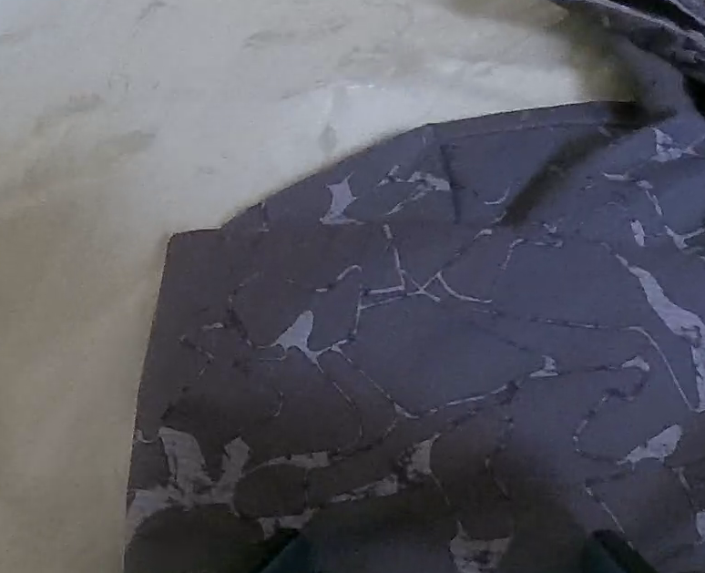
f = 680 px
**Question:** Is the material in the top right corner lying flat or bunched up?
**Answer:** Bunched up

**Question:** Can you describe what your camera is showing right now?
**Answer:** A dark purplish-grey piece of fabric with a pale, irregular pattern of lines and patches lies on a light surface, with the dark tips of my gripper at the bottom edge.

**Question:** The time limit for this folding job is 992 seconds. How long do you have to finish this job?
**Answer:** I have 992 seconds to finish it.

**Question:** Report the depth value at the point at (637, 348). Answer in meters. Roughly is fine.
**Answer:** 0.17 m

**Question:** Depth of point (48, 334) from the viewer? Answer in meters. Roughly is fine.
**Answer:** 0.20 m

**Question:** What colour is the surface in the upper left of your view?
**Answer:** Cream or pale beige

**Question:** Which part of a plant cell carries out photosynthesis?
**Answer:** The chloroplast

